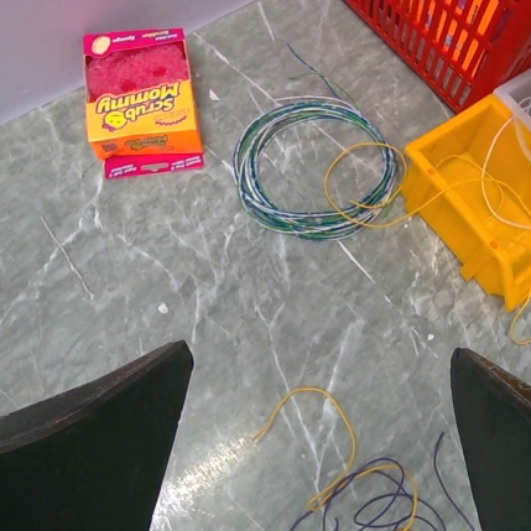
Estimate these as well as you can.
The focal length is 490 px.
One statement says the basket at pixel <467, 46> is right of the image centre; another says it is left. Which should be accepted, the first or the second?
the first
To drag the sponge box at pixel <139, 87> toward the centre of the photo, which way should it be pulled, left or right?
right
